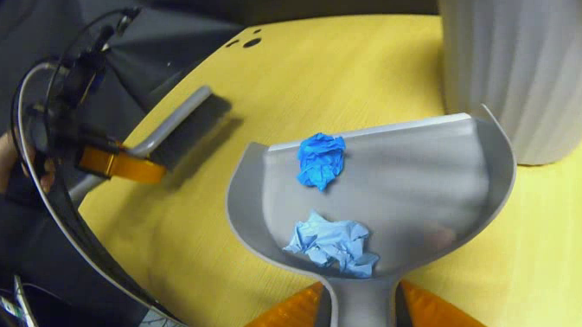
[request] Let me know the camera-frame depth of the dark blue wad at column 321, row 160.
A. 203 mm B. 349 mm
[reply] A
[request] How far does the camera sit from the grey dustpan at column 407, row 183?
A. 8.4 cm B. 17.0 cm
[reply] B
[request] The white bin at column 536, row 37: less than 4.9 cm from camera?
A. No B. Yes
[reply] A
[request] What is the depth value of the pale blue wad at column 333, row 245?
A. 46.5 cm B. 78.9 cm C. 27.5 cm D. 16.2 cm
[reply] D
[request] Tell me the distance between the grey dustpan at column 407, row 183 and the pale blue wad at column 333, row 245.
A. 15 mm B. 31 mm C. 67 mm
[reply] C
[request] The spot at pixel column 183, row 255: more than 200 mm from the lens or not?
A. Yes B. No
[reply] A
